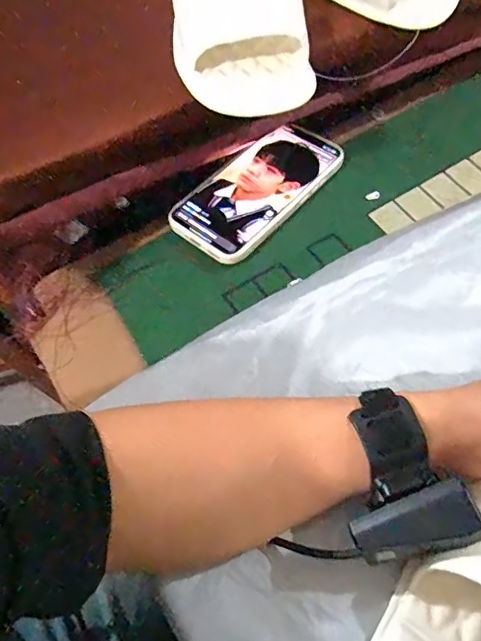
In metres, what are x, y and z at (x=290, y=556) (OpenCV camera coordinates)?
(0.032, 0.150, 0.319)

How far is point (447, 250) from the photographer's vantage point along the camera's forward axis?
426mm

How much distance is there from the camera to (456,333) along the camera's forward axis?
0.403 meters

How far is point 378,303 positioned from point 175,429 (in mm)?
205

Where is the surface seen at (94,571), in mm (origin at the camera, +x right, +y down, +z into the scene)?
(-80, 136, 274)

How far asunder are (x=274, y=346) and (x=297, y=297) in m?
0.043

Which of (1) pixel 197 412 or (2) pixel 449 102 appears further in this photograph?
(2) pixel 449 102

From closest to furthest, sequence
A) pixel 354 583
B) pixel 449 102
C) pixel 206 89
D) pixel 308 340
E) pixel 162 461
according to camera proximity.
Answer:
1. pixel 162 461
2. pixel 354 583
3. pixel 206 89
4. pixel 308 340
5. pixel 449 102

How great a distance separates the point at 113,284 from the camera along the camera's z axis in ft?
1.390

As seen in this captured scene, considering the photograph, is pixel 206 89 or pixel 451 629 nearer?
pixel 451 629

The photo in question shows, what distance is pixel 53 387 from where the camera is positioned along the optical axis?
387 millimetres

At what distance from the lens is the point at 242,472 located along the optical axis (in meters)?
0.283

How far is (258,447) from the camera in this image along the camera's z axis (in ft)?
0.953

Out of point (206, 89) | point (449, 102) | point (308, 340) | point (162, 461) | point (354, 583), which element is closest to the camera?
point (162, 461)

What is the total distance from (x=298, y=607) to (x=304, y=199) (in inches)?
12.38

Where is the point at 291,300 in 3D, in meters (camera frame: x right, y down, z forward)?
(0.040, -0.016, 0.397)

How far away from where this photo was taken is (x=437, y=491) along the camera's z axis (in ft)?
0.923

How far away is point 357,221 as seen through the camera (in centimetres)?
44.7

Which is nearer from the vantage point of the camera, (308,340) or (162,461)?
(162,461)

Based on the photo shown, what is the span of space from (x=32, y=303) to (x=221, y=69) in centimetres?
23.3

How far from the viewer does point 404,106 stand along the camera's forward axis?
51.5 centimetres

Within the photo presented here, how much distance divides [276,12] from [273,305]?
216 mm

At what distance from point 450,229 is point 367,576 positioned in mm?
284
